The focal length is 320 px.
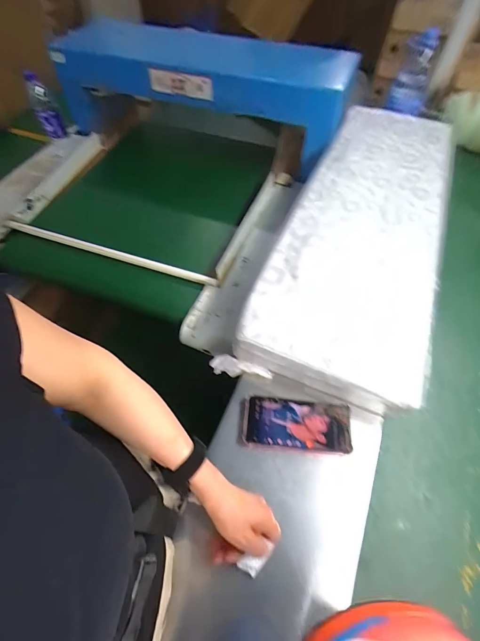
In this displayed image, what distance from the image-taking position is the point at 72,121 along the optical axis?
115.4 centimetres

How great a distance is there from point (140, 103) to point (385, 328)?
1197 mm

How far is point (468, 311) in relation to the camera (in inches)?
23.88

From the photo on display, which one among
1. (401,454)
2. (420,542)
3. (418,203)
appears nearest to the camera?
(420,542)

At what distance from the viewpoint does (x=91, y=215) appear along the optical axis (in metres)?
1.107

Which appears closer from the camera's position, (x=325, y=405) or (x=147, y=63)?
(x=325, y=405)

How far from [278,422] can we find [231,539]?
0.561ft

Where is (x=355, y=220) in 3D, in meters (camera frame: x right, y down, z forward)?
(0.247, -0.214, 0.694)

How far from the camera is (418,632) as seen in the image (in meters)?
0.228

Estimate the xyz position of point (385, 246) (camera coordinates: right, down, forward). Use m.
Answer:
(0.290, -0.148, 0.647)

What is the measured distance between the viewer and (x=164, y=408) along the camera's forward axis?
377mm

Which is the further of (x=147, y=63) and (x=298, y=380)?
(x=147, y=63)

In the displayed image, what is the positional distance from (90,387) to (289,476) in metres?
0.316

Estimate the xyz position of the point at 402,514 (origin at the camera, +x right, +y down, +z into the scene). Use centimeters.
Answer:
(23.7, 28.3, 47.3)

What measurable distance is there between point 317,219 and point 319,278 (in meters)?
0.174

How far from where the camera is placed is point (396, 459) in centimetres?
50.7

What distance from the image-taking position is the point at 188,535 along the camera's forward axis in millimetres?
485

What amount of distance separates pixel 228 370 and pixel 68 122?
3.767ft

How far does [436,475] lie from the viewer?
496 mm

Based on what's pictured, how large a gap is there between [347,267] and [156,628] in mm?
573

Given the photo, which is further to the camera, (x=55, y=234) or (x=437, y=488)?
(x=55, y=234)

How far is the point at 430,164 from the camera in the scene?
32.87 inches

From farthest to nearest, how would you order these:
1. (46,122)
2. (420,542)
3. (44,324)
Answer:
(46,122) → (420,542) → (44,324)
